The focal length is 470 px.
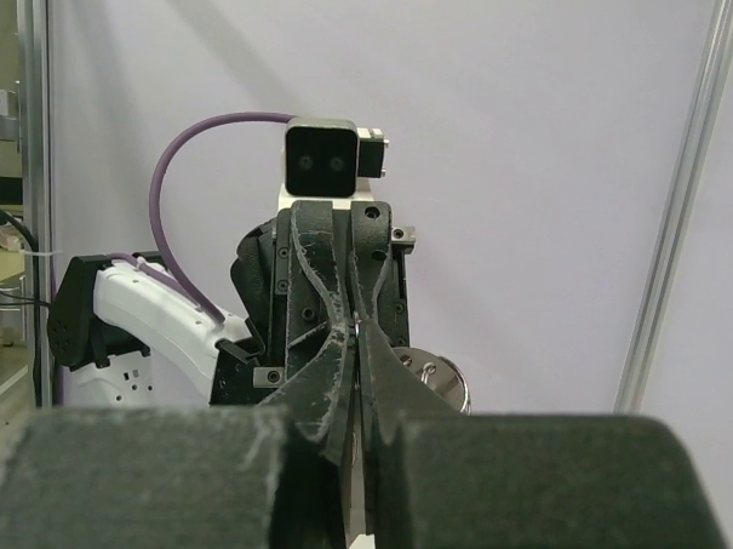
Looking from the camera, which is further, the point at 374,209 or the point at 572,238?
the point at 572,238

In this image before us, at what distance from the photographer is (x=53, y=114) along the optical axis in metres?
0.66

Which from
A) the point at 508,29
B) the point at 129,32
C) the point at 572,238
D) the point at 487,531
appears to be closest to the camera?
the point at 487,531

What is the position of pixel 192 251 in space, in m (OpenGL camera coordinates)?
(-0.271, 0.036, -0.727)

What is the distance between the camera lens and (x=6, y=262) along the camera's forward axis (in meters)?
2.00

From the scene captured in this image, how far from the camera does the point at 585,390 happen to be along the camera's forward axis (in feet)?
2.91

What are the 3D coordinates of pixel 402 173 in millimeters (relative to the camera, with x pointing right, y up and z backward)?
(57, 158, -740)

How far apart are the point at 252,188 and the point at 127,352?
1.063ft

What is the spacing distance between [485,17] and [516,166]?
22.7cm

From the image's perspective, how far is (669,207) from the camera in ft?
2.65

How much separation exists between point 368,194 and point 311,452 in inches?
9.79

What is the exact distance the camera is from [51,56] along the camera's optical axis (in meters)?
0.64

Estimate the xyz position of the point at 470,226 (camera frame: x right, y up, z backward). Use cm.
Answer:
(17.1, 7.9, -77.6)

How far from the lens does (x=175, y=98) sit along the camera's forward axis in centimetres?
67.3

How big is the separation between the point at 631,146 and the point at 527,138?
18.4cm

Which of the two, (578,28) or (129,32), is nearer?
(129,32)

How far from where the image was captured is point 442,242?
2.547 feet

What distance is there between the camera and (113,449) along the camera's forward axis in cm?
3.2

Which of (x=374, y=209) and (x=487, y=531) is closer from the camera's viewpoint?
(x=487, y=531)

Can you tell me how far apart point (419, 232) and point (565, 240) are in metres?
0.26

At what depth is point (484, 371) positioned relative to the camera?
2.775 feet

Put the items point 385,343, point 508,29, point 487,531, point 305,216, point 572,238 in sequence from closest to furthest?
point 487,531
point 385,343
point 305,216
point 508,29
point 572,238

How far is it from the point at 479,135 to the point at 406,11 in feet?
0.69
